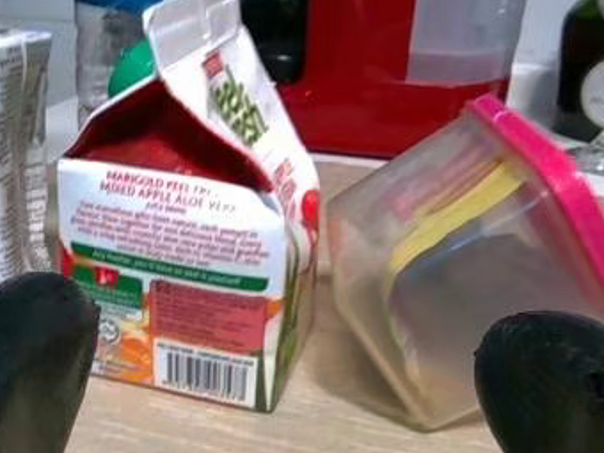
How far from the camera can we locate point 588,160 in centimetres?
51.0

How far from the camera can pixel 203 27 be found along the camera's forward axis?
7.83 inches

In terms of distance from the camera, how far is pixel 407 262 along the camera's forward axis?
191mm

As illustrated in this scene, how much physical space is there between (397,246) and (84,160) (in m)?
0.089

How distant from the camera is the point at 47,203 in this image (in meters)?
0.232

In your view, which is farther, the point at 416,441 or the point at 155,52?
the point at 416,441

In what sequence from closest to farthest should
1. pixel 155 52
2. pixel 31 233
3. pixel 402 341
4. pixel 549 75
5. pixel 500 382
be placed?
1. pixel 500 382
2. pixel 155 52
3. pixel 402 341
4. pixel 31 233
5. pixel 549 75

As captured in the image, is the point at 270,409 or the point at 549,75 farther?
the point at 549,75

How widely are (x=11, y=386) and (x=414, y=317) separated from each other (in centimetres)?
13.7

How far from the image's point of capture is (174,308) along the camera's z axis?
7.75 inches

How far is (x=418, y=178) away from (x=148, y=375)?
10.4 centimetres

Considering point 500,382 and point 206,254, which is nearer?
point 500,382

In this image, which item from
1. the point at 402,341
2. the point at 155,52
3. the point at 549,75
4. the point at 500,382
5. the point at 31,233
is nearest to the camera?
the point at 500,382

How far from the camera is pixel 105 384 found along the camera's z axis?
0.210 m

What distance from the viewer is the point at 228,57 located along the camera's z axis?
211 millimetres

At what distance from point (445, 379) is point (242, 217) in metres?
0.071

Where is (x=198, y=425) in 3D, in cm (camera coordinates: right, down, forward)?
(-3.0, 5.6, 19.8)

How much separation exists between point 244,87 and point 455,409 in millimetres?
111

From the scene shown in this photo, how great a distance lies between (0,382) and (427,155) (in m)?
0.191

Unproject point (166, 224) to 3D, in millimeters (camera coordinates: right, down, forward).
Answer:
(-37, 0, 189)

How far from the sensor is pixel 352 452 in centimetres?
19.5

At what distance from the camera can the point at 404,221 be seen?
21.1cm

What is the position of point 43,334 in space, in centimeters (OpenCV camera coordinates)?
(-3.1, 1.3, 8.3)
